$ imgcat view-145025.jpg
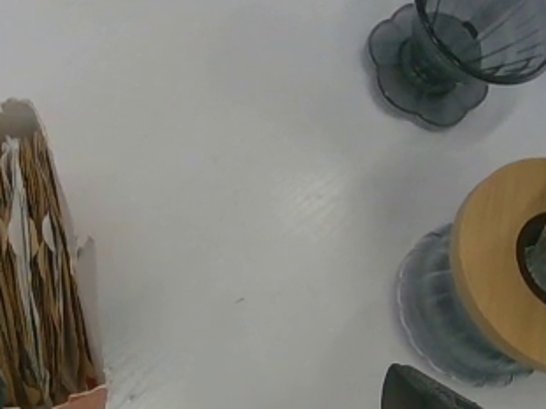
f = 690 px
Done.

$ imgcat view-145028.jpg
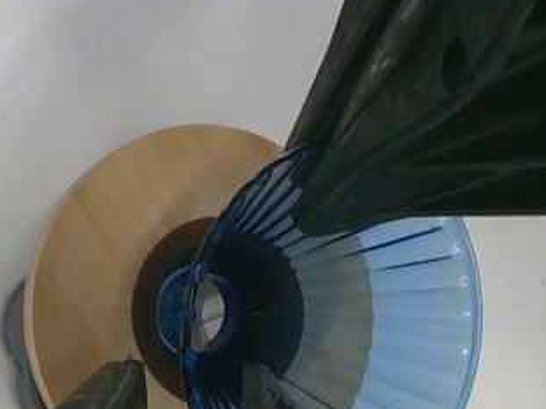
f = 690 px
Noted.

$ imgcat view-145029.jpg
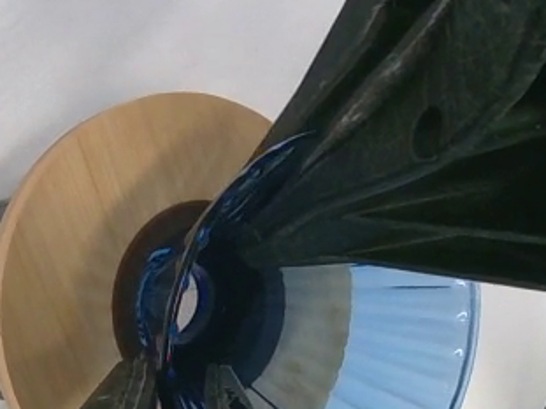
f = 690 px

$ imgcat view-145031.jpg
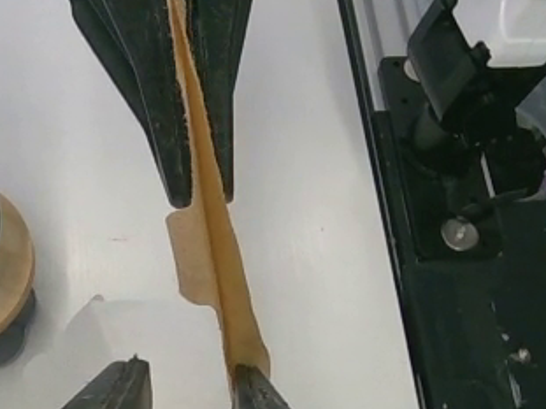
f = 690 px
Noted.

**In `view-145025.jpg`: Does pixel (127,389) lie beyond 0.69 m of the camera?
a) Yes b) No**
b)

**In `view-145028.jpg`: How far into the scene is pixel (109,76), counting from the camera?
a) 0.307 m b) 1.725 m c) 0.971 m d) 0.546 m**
a)

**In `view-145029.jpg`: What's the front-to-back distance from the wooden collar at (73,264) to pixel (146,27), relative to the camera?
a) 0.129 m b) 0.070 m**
a)

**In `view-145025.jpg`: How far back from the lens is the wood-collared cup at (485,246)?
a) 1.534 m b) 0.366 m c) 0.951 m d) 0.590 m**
b)

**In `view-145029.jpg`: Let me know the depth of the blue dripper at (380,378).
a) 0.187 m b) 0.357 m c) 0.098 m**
a)

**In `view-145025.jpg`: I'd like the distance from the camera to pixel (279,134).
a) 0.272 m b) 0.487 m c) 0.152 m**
b)

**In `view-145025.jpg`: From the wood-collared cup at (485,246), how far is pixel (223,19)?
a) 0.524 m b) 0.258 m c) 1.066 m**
b)

